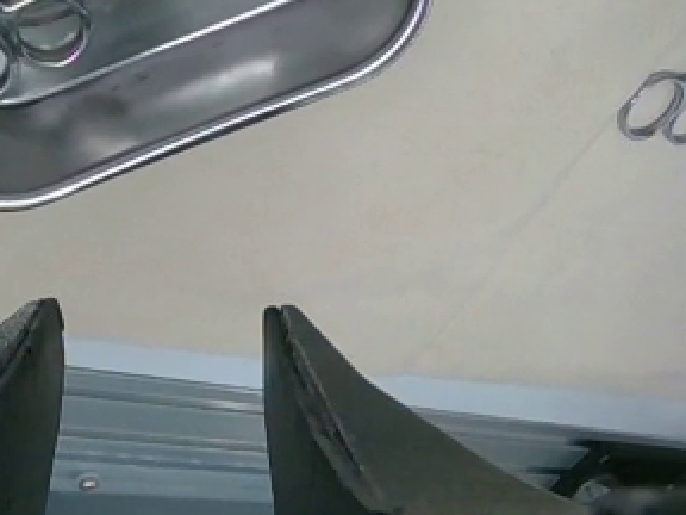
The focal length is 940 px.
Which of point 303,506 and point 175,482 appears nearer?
point 303,506

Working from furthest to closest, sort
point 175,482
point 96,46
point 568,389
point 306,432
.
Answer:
point 568,389 → point 175,482 → point 96,46 → point 306,432

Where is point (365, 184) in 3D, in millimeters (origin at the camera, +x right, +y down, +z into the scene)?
(8, -29, 382)

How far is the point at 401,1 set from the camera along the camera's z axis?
0.28 metres

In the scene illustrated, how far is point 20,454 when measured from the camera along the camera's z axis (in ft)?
0.36

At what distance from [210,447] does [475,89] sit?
8.87 inches

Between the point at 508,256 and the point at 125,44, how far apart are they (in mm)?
219

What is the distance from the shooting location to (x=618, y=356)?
21.22 inches

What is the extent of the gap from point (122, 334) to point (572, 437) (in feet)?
1.02

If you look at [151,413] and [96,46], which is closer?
[96,46]

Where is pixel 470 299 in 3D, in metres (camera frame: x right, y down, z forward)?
(0.058, 0.019, 0.458)

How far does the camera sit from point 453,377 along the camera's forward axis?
50.2 centimetres

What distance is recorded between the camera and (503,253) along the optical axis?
443 mm

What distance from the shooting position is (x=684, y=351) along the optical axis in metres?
0.56

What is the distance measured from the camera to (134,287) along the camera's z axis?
37.7 centimetres

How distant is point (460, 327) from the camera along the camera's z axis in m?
0.47

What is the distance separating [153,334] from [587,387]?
266 millimetres

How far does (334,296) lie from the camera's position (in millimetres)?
423

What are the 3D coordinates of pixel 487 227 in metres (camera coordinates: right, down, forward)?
(0.062, -0.013, 0.426)

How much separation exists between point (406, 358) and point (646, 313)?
13.5 centimetres

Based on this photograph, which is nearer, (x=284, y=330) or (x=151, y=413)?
(x=284, y=330)

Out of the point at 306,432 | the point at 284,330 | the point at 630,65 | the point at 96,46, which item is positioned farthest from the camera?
the point at 630,65

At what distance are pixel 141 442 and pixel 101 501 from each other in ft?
0.17
